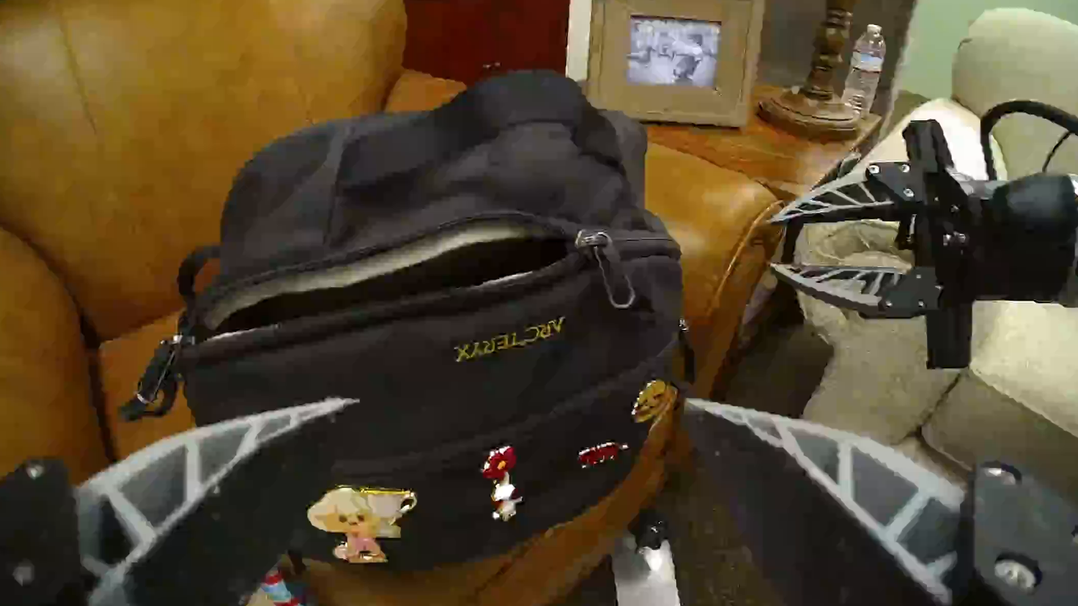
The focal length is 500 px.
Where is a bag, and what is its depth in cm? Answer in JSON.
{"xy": [462, 265], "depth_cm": 20.3}
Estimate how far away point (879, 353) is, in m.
0.611
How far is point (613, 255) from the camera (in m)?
0.213
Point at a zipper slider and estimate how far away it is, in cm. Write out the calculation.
Location: (594, 241)
Edge pixels: (586, 230), (631, 305)
Apparent span = √((631 - 586)² + (305 - 230)²) = 87 px
Real span ≈ 3.9 cm
Distance = focal length · real span / apparent span = 500 · 3.9 / 87 = 22.4 cm
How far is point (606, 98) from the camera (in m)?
0.906
